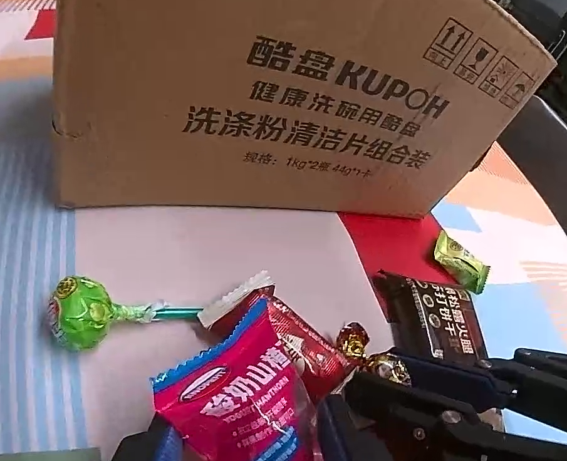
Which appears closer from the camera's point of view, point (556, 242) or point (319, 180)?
point (319, 180)

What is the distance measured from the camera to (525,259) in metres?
0.309

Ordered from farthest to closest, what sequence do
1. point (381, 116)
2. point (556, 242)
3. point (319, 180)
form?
1. point (556, 242)
2. point (319, 180)
3. point (381, 116)

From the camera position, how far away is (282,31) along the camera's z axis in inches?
4.84

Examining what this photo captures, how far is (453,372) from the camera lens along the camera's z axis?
136mm

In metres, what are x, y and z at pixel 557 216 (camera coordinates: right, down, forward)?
(0.446, -0.047, 0.516)

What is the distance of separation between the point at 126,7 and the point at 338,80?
84 millimetres

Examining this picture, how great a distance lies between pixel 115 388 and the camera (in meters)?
0.115

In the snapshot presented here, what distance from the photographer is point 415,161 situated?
0.201 meters

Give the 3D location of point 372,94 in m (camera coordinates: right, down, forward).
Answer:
(0.038, -0.060, 0.157)

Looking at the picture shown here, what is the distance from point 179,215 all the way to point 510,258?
0.273m

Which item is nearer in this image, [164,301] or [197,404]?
[197,404]

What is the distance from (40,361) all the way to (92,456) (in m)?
0.039

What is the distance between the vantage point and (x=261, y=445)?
0.302ft

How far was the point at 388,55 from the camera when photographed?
141 millimetres

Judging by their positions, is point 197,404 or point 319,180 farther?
point 319,180

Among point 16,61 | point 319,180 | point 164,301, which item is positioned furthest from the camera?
point 16,61

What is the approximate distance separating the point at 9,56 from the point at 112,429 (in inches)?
11.90

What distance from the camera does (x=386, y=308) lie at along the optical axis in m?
0.191

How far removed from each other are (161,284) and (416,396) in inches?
4.21

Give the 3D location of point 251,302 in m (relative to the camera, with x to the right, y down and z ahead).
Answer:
(-0.012, 0.028, 0.145)

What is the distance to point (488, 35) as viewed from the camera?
13.9 cm
